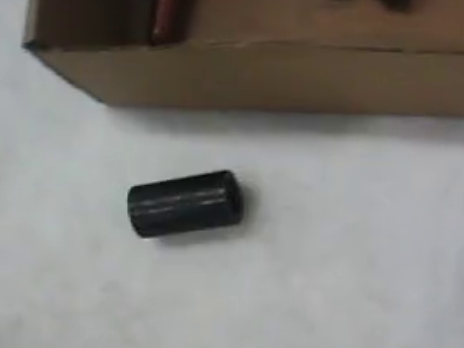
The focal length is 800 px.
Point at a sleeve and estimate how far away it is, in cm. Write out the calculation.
Location: (185, 203)
Opposite edges: (130, 215), (242, 195)
Apparent size = sqrt((242 - 130)**2 + (215 - 195)**2) = 114 px
Physical size ~ 3.6 cm
Depth = focal length * physical size / apparent size = 800 * 3.6 / 114 = 25.3 cm
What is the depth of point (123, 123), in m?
0.276
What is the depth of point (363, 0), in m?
0.258
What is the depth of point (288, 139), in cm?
25.8
